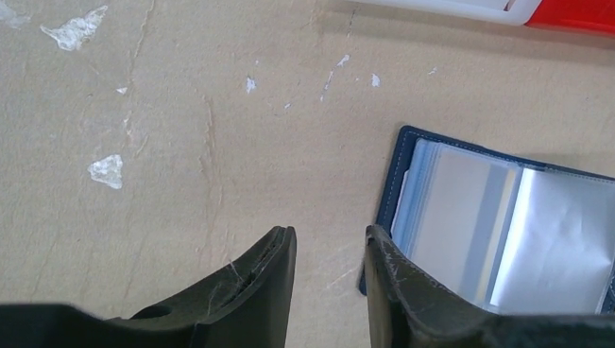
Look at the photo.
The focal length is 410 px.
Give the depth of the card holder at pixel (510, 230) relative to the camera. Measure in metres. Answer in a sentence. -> The card holder at pixel (510, 230) has a depth from the camera of 0.243 m.
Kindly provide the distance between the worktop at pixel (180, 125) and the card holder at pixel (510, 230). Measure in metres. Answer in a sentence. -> A straight line from the worktop at pixel (180, 125) to the card holder at pixel (510, 230) would be 0.204 m long.
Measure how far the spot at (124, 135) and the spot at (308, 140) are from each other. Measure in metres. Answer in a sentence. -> Measured point to point, the spot at (124, 135) and the spot at (308, 140) are 0.095 m apart.
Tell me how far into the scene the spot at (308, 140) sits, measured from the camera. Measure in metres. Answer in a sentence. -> The camera sees the spot at (308, 140) at a depth of 0.231 m.
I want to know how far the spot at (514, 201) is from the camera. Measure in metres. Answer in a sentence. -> The spot at (514, 201) sits 0.242 m from the camera.
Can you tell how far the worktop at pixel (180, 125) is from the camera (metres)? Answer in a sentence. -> The camera sees the worktop at pixel (180, 125) at a depth of 0.221 m.
